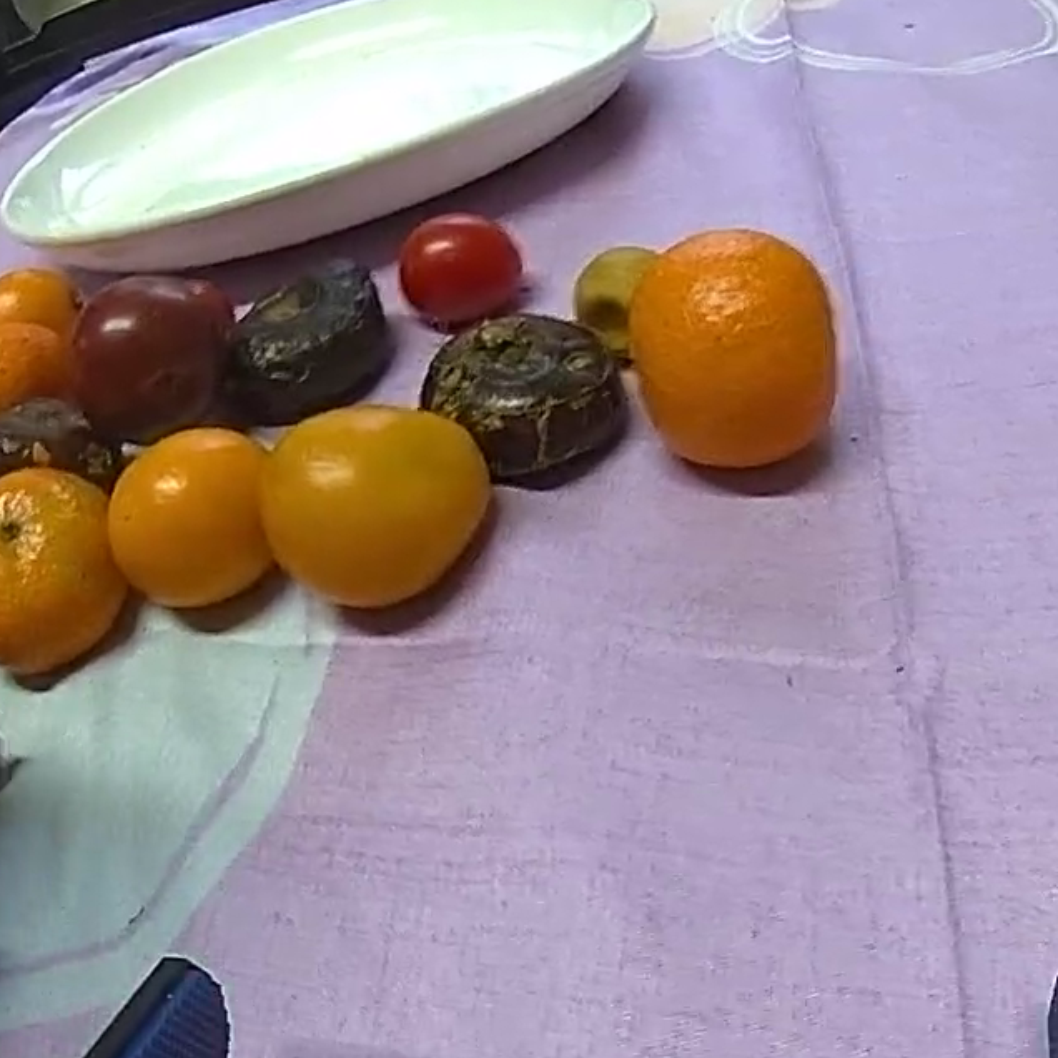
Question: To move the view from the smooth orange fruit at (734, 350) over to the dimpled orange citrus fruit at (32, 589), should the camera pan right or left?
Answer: left

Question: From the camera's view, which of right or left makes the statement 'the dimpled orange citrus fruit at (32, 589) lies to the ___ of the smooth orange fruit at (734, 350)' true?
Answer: left

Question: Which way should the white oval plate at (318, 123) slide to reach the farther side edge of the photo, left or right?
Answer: right

